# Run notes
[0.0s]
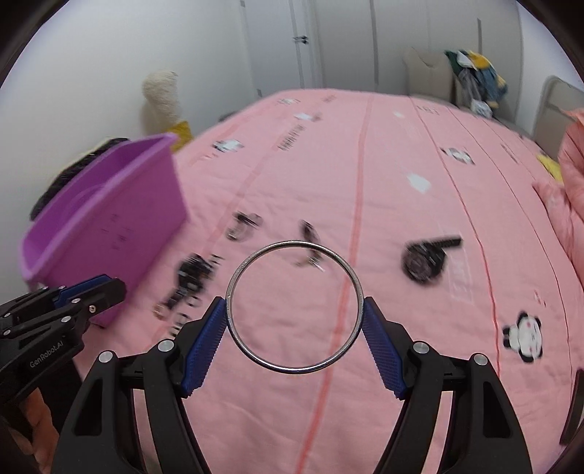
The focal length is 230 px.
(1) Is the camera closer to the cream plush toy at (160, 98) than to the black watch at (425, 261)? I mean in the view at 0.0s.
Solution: nope
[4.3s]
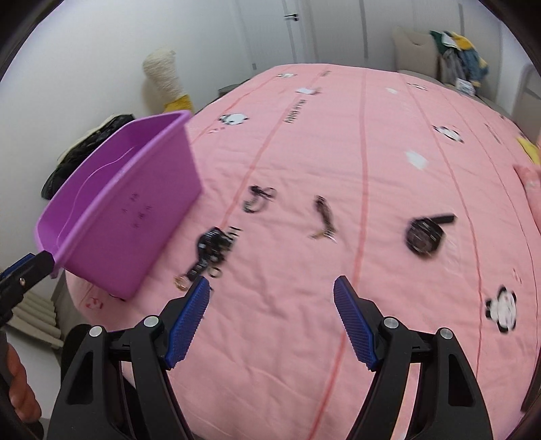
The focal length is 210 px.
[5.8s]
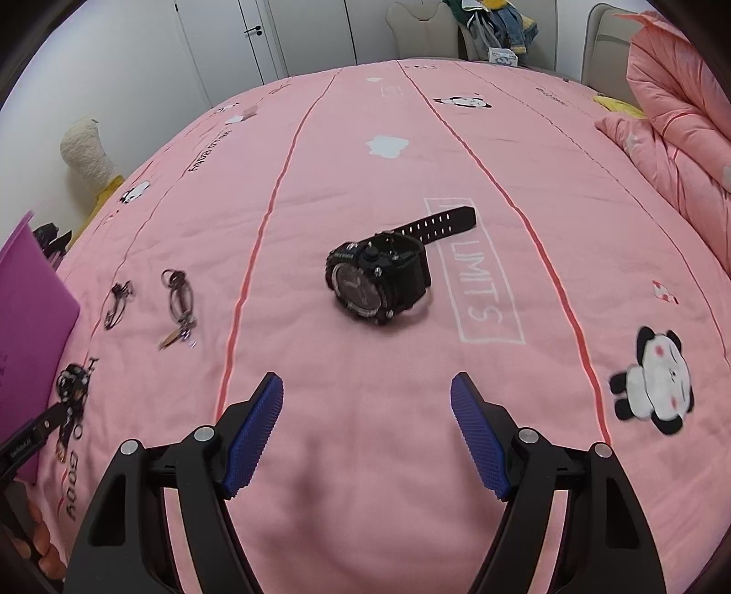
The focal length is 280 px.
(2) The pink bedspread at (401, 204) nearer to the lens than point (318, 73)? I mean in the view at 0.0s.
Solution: yep
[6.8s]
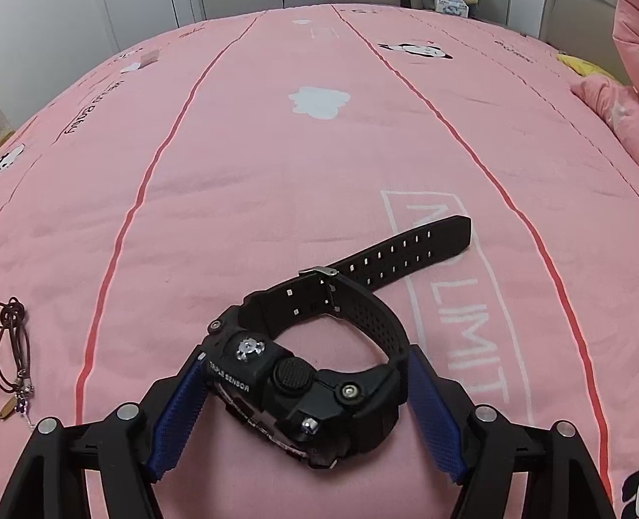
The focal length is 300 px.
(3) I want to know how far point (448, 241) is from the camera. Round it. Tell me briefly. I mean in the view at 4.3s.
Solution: Somewhere near 11 inches.
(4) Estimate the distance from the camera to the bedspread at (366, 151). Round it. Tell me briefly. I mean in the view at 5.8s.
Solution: The depth is 13 inches.
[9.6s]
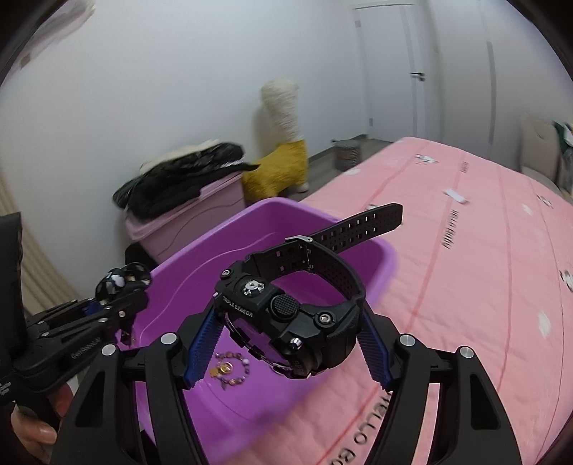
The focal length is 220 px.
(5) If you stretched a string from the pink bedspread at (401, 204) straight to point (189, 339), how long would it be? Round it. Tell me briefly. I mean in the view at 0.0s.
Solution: approx 17 inches
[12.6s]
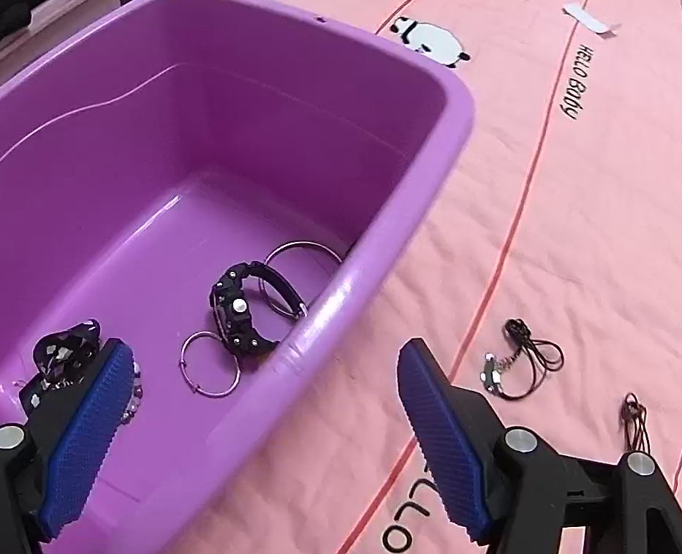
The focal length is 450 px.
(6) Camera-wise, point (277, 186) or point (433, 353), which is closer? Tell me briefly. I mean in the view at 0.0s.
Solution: That's point (433, 353).
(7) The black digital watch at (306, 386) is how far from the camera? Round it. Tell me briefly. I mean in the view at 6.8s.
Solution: 3 inches.
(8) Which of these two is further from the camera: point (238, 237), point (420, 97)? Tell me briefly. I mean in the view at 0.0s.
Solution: Point (420, 97) is deeper.
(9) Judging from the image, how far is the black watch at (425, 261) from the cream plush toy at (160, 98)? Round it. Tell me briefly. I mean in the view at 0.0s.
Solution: It's about 72 inches.
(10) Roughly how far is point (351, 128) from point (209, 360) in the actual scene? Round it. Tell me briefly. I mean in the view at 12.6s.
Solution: roughly 8 inches
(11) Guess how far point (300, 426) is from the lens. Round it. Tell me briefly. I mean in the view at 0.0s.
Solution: The depth is 7 inches.
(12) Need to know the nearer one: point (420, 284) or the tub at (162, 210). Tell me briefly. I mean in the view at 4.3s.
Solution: Point (420, 284), by the look of it.
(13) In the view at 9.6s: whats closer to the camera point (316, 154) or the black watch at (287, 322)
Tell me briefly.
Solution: The black watch at (287, 322) sits closer.
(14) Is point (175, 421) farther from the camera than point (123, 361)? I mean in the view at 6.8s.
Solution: nope
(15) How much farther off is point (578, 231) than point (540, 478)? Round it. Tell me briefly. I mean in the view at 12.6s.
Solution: Roughly 13 inches.
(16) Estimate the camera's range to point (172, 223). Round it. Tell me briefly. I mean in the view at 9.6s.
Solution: Looks like 37 inches.
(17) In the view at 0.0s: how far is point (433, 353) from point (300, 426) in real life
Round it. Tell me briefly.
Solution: Just about 8 inches.
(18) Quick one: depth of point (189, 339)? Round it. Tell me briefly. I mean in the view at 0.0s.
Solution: Close to 3 inches.
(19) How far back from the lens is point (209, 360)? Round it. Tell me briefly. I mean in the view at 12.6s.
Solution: Maybe 13 inches.
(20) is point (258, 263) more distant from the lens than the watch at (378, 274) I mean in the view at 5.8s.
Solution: yep
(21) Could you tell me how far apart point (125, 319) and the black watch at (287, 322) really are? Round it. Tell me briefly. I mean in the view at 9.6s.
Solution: ~6 inches
